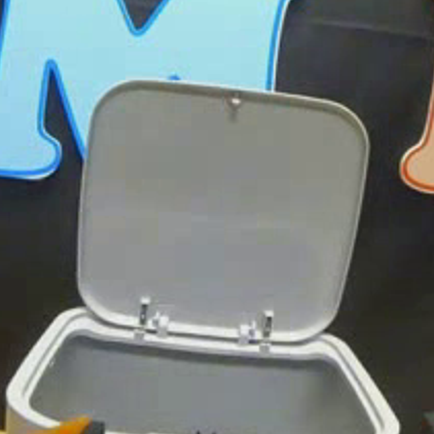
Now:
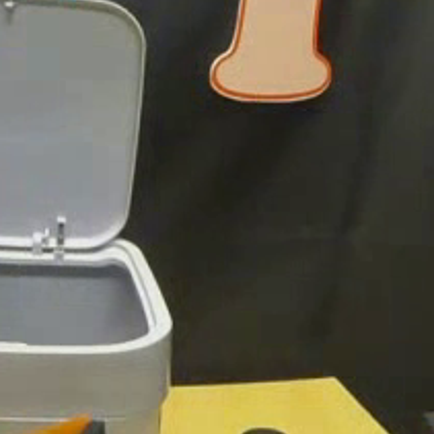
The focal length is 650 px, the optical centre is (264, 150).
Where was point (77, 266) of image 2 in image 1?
[281, 358]
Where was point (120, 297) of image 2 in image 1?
[325, 391]
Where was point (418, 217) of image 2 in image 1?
out of view
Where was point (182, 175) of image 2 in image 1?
[368, 262]
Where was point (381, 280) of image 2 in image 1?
out of view
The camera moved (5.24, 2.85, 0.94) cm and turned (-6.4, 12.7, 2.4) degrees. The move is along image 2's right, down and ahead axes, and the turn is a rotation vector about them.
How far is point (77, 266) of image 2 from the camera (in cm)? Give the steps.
In image 1: (281, 358)
Lens distortion: too large to triangulate
Depth ≈ 46.3 cm
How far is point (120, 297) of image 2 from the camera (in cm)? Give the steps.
In image 1: (325, 391)
Lens distortion: too large to triangulate
Depth ≈ 46.6 cm
